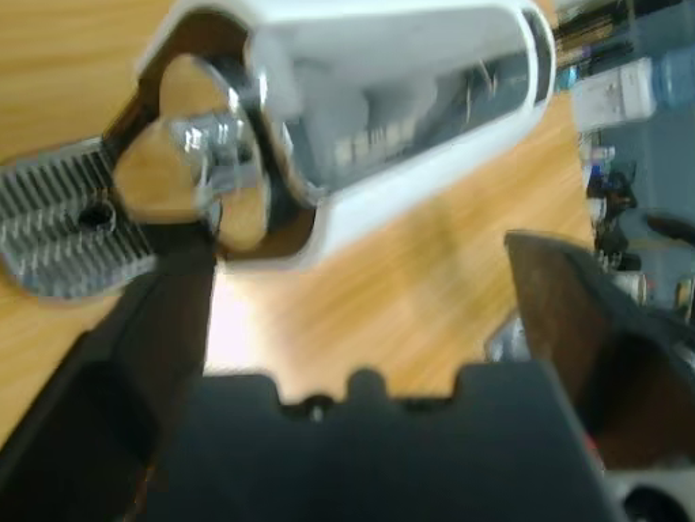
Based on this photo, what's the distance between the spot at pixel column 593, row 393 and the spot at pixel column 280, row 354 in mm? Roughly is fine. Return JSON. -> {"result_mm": 306}
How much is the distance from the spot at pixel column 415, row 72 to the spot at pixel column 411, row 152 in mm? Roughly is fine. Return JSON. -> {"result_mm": 29}
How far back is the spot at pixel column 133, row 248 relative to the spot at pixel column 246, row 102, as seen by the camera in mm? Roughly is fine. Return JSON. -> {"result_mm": 130}
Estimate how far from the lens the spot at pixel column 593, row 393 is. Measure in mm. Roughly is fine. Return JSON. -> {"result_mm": 82}
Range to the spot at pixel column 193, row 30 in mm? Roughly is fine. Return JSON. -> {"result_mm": 143}
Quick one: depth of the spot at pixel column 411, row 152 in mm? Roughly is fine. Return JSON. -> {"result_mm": 157}
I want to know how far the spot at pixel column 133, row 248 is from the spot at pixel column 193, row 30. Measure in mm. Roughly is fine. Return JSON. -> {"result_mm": 163}
